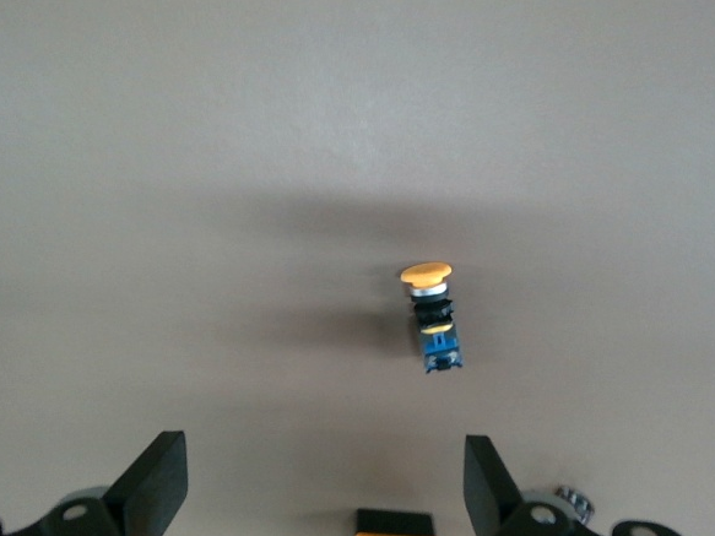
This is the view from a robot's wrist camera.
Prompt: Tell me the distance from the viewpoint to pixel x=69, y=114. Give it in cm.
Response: about 36 centimeters

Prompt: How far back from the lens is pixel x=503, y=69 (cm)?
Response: about 35 centimeters

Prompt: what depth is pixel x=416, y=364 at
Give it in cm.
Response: about 40 centimeters

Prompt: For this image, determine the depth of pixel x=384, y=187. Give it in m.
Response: about 0.37 meters

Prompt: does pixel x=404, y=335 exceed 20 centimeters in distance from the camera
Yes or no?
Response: yes

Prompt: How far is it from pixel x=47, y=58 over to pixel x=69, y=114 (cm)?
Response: about 4 centimeters

